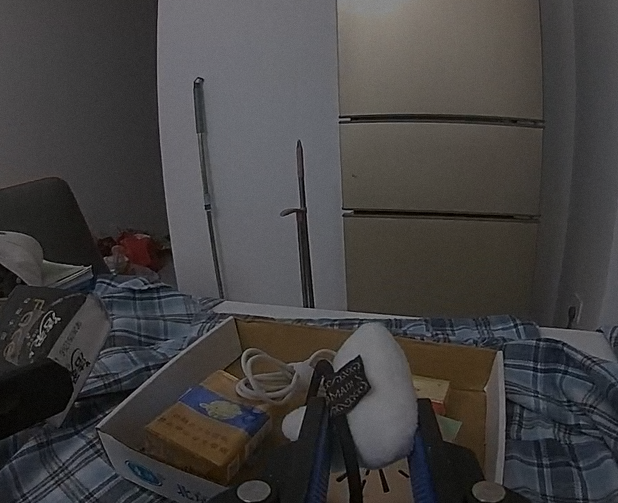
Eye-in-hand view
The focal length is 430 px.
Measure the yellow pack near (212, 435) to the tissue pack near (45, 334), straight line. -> 12.0 cm
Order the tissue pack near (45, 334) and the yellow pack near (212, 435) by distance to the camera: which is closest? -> the tissue pack
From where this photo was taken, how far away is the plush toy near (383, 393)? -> 10.4 cm
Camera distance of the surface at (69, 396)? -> 12.7 cm
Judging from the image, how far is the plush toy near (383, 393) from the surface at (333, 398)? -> 1.4 cm
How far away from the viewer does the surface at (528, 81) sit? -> 90.3 cm
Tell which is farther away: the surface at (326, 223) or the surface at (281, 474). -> the surface at (326, 223)
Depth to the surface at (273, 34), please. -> 155.0 cm
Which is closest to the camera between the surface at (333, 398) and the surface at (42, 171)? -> the surface at (333, 398)
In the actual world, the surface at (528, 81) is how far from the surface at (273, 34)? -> 103.3 cm
